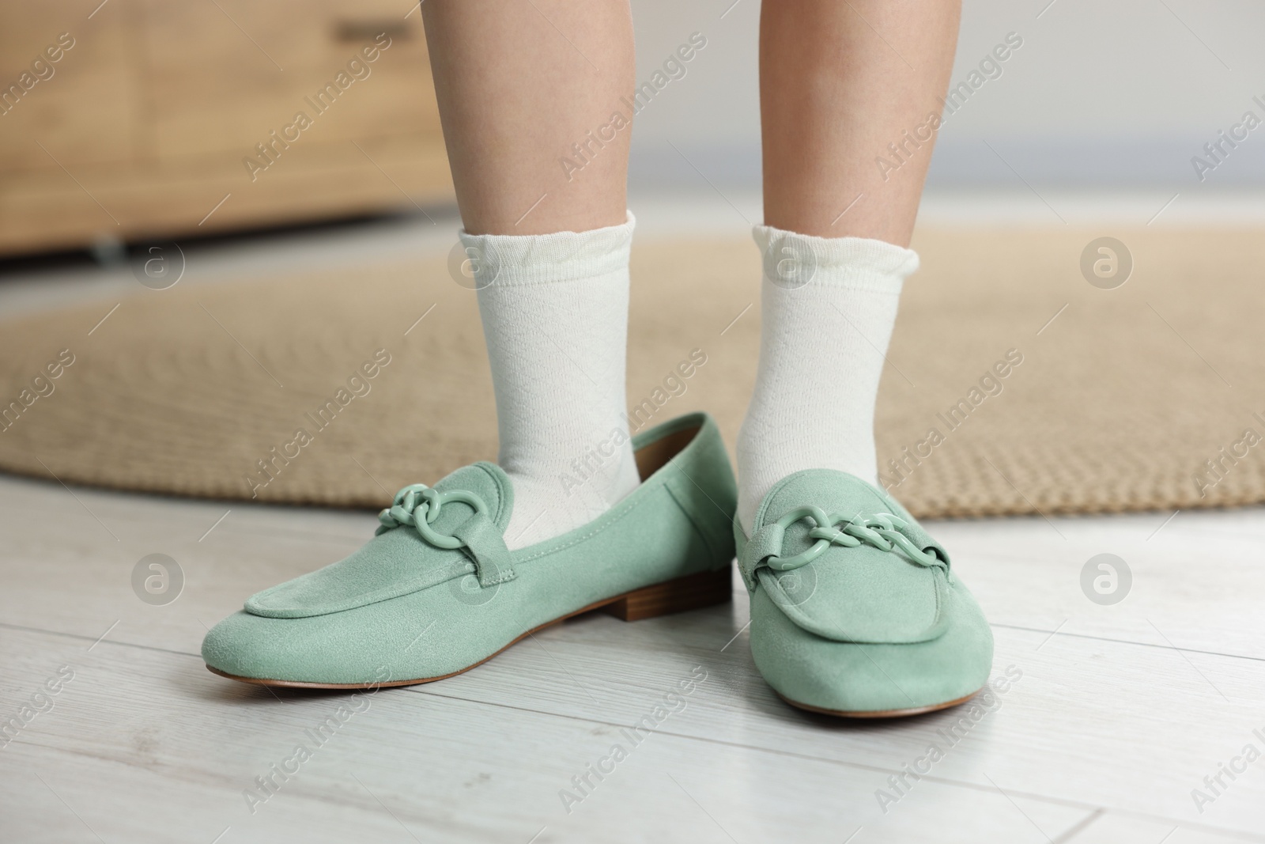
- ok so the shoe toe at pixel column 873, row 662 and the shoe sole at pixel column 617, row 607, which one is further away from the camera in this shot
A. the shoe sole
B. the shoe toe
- A. the shoe sole
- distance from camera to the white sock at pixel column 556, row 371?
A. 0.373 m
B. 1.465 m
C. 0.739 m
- C. 0.739 m
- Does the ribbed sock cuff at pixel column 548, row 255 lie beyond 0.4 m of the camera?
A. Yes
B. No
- A. Yes
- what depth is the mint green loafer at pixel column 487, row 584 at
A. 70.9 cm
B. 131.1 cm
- A. 70.9 cm
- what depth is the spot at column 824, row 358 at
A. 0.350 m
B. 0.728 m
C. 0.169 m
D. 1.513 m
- B. 0.728 m
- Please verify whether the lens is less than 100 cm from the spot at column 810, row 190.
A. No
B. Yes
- B. Yes
